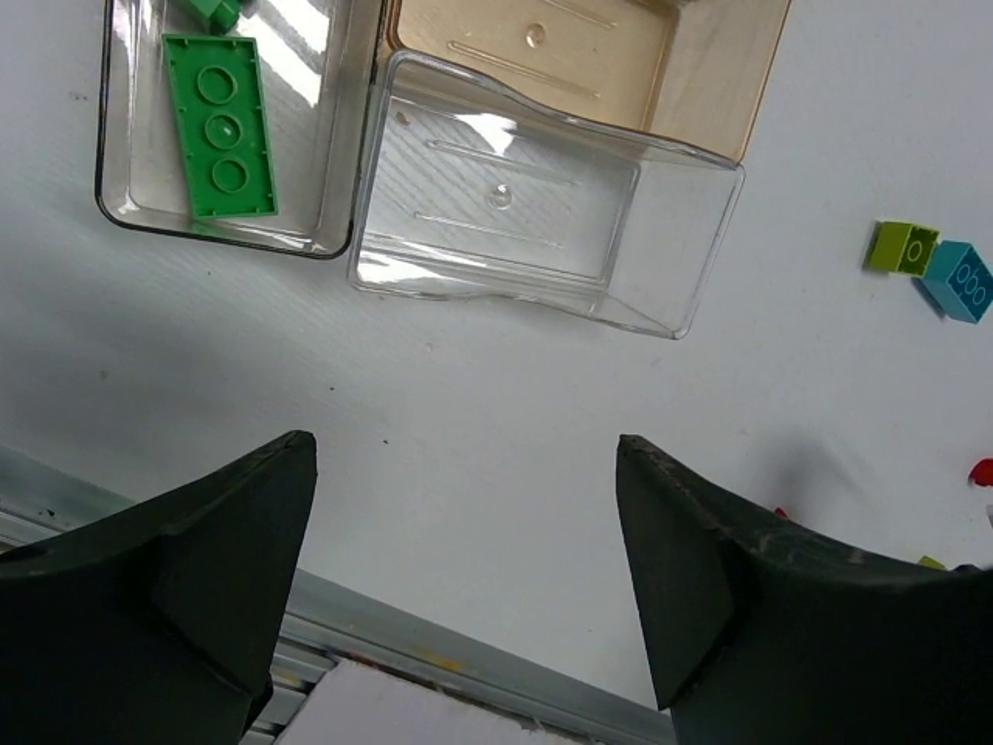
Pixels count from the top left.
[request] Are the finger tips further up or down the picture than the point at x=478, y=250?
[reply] Down.
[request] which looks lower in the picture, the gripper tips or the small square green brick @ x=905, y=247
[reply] The gripper tips.
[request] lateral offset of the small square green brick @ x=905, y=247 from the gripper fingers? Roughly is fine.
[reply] Right 28cm.
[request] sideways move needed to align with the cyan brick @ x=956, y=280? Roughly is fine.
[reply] Right 34cm.
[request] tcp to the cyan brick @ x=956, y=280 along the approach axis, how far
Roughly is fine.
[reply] 24cm.
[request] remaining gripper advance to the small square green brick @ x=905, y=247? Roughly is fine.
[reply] 23cm.
